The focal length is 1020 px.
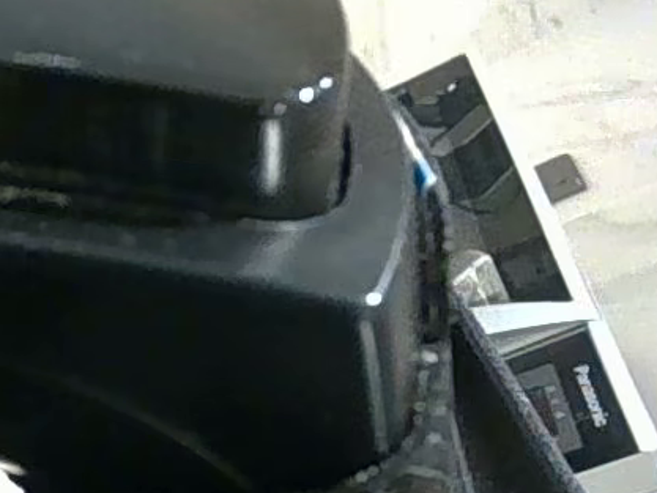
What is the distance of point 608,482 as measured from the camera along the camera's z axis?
0.491m

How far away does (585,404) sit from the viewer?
0.503 metres

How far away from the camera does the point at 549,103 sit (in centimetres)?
142.9

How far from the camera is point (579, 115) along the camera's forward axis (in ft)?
4.501

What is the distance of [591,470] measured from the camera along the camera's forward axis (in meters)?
0.489

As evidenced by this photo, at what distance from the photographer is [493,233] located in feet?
2.029

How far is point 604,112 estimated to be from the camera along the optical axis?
1.352 meters

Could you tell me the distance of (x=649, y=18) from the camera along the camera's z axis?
1.471 meters
